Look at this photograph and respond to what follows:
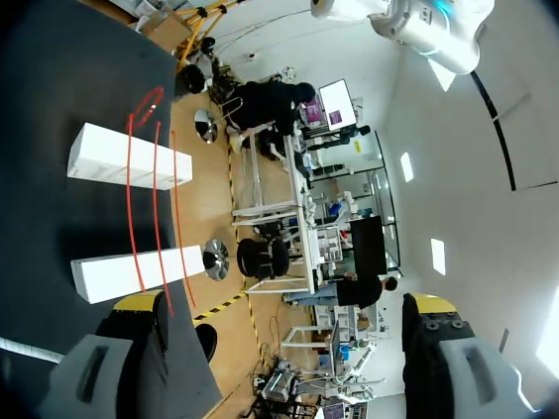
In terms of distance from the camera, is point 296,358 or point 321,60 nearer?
point 321,60

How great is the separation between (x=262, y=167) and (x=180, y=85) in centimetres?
195.1

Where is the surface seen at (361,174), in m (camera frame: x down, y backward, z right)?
(-0.954, -5.412, 2.252)

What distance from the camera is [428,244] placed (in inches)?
127.58

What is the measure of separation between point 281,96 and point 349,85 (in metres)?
2.66

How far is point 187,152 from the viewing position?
165.0 centimetres

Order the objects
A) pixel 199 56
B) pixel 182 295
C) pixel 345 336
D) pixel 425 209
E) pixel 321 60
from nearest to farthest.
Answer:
pixel 182 295 < pixel 199 56 < pixel 321 60 < pixel 425 209 < pixel 345 336

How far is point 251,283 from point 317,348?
3234 millimetres

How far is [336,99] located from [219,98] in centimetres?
139.3

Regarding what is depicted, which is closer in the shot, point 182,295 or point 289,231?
point 182,295

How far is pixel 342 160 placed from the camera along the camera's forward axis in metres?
5.53

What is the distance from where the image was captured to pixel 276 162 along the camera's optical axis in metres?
3.82

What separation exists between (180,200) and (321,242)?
1.40 meters

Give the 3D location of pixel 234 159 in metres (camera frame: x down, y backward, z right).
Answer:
(-0.585, -2.394, -0.536)

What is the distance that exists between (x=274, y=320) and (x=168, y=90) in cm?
282.1

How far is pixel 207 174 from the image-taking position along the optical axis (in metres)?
1.88

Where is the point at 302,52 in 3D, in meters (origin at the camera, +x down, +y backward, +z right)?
(-2.241, -2.348, 0.315)

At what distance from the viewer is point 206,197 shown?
1819 mm

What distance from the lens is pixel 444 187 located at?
233.1 cm

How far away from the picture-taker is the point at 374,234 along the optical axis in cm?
198.5

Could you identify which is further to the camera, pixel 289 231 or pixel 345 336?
pixel 345 336

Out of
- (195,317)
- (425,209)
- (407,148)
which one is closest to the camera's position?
(195,317)

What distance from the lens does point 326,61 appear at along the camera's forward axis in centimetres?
259.5
